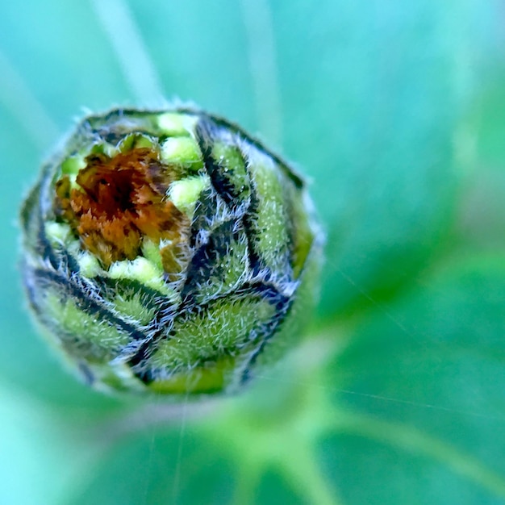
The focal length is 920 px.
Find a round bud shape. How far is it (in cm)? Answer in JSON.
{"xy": [169, 252], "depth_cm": 4.1}
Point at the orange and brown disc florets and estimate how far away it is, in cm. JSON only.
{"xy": [121, 206], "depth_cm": 4.1}
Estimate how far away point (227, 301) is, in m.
0.04
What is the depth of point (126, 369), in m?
0.05
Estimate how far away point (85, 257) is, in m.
0.04
